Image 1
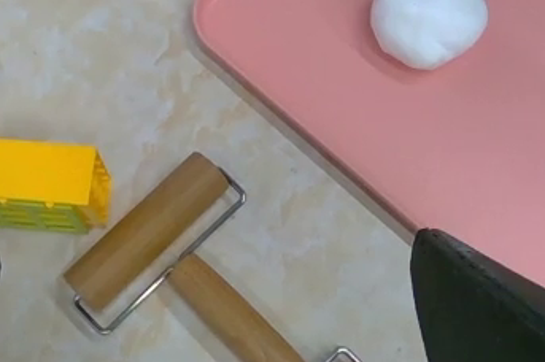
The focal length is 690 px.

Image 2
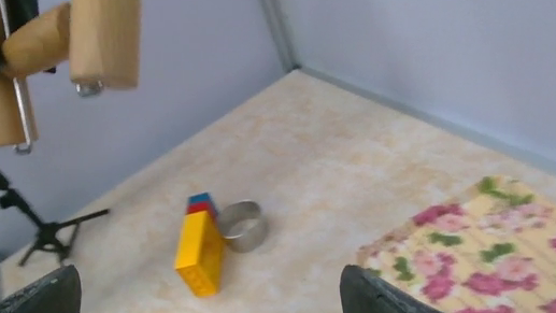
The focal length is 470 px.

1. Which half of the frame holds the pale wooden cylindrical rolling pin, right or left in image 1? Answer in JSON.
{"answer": "left"}
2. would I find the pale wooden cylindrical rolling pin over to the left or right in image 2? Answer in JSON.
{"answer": "left"}
